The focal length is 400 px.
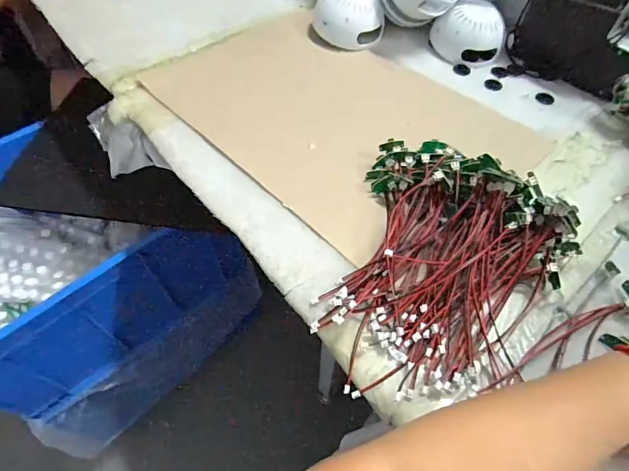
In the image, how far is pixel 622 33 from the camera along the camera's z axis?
505mm

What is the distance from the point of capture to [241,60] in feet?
2.025

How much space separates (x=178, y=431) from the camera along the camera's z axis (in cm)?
102.6

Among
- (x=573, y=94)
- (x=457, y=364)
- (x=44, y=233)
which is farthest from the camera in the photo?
(x=44, y=233)

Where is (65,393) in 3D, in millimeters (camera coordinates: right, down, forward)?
(-503, 321, 821)

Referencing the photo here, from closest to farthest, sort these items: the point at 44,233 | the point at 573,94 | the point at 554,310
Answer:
the point at 554,310 < the point at 573,94 < the point at 44,233

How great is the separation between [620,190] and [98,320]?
0.903 m

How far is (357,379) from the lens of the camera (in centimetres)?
35.1

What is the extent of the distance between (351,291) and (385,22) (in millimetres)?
472

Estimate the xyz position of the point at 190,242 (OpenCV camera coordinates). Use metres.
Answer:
(-0.286, 0.016, 0.930)

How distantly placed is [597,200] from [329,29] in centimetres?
44.3

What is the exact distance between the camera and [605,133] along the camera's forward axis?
51.2 cm

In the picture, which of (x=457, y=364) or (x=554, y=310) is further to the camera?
(x=554, y=310)

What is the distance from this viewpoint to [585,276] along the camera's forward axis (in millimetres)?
400

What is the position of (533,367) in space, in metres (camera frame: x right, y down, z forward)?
(0.196, 0.118, 0.346)

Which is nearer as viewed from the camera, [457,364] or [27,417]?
[457,364]

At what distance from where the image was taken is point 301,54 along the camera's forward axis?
0.622 m

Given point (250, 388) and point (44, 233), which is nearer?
point (44, 233)

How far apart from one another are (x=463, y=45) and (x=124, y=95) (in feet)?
1.598

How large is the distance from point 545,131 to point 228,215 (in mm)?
435

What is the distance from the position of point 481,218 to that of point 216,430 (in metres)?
0.936

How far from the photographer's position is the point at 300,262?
1.347 ft

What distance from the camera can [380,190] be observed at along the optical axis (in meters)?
0.451
